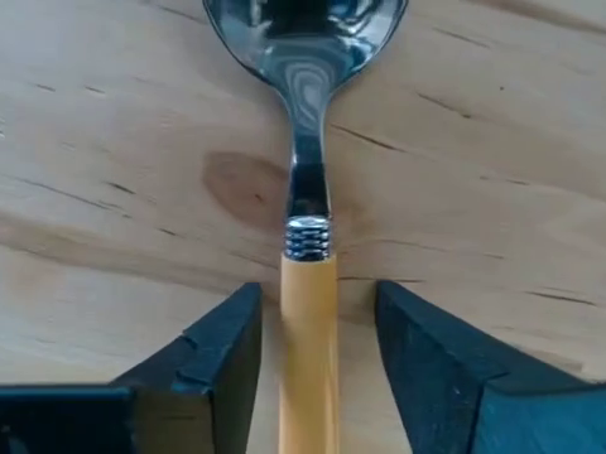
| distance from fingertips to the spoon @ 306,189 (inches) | 1.4 |
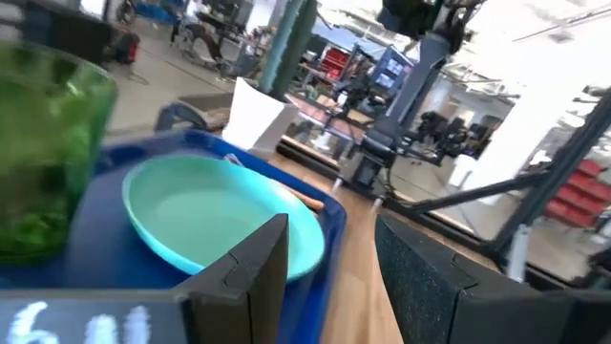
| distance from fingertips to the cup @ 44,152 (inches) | 9.1 |
